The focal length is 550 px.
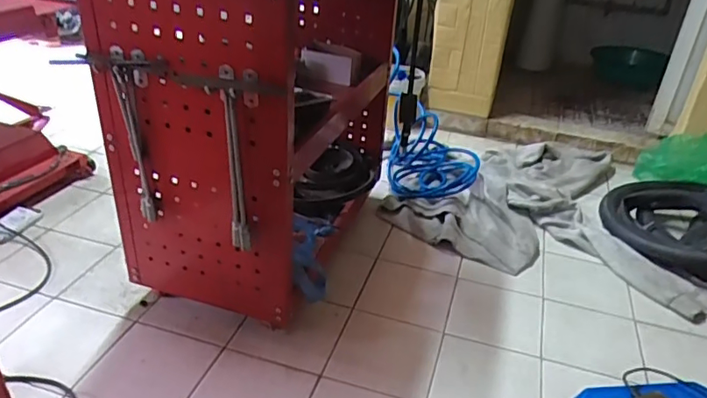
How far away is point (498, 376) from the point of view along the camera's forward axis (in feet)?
3.561

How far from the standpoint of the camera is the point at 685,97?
2059 millimetres

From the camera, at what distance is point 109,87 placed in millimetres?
917

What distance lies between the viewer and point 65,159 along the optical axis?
5.187 feet

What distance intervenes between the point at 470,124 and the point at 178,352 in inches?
63.02

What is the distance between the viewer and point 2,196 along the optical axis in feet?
4.683

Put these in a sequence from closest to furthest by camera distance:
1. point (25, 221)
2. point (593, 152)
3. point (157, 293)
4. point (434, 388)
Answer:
point (434, 388), point (157, 293), point (25, 221), point (593, 152)

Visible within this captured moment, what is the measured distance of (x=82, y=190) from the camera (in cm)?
159.2

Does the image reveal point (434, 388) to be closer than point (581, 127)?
Yes

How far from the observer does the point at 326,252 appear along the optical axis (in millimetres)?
1393

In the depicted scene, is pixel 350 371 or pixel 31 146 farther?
pixel 31 146

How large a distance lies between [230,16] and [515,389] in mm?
843

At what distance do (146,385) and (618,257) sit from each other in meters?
1.197

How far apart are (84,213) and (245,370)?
0.741 metres

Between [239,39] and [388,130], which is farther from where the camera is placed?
[388,130]

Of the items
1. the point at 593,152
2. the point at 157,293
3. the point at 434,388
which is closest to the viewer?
the point at 434,388

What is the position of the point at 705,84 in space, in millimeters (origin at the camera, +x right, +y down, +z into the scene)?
(1247, -405, 1946)

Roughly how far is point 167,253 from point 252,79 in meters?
0.446

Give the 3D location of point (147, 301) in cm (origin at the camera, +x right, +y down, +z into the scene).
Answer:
(-44.8, 22.2, 119.6)

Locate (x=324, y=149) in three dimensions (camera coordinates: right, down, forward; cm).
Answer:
(-8.1, -13.9, 153.7)

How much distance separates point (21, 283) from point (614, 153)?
6.419 feet

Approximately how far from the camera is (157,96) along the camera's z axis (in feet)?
3.025

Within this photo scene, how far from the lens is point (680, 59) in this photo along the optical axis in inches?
79.50
